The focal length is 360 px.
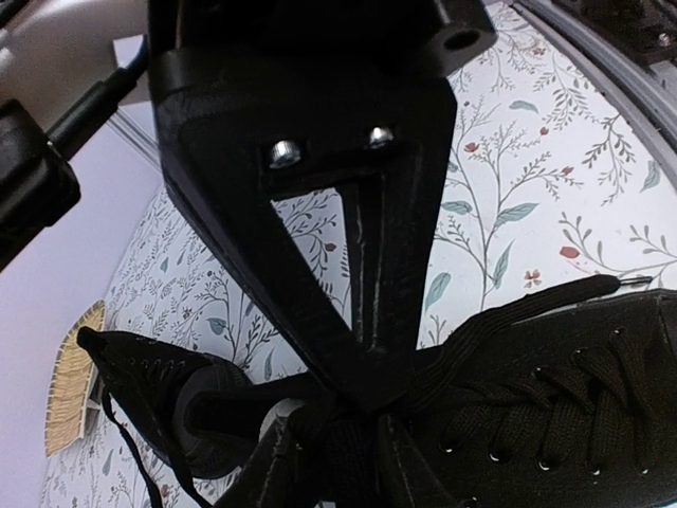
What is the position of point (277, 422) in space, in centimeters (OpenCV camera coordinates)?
(-1.5, 4.5, 8.6)

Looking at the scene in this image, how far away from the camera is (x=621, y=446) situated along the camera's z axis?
7.1 centimetres

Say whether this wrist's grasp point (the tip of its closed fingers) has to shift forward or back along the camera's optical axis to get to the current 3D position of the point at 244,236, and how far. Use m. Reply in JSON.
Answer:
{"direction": "back", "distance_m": 0.031}

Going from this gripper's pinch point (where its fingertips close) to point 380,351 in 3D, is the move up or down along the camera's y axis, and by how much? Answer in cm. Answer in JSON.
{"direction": "up", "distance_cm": 2.6}

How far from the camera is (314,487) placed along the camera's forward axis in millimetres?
85

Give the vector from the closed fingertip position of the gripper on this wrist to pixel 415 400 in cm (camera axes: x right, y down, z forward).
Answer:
(2.6, -0.2, 1.6)

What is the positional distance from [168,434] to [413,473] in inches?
7.21

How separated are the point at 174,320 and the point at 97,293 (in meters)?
0.300

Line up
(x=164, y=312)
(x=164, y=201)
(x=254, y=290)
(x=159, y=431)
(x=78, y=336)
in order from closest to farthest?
(x=254, y=290), (x=159, y=431), (x=78, y=336), (x=164, y=312), (x=164, y=201)

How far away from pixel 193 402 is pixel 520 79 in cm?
33.3

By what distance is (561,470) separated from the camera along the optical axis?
80 millimetres

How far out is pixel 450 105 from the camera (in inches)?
3.08

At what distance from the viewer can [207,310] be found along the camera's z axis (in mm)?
319

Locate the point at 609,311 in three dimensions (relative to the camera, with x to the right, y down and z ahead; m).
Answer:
(0.105, 0.024, 0.109)

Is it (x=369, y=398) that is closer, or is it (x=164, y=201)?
(x=369, y=398)

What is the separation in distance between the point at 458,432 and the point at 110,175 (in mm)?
720

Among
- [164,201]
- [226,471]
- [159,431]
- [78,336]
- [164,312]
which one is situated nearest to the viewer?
[226,471]

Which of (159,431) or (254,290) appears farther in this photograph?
(159,431)

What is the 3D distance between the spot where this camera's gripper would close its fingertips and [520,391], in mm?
58

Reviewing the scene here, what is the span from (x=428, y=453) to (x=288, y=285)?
0.077m

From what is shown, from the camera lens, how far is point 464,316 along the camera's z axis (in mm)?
181

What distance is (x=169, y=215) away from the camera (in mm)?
537

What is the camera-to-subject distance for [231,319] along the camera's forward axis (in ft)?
0.956

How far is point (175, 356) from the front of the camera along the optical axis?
23.6 centimetres

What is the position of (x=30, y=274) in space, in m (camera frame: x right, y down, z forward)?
(-0.479, 0.040, 0.425)

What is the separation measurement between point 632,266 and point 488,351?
0.097m
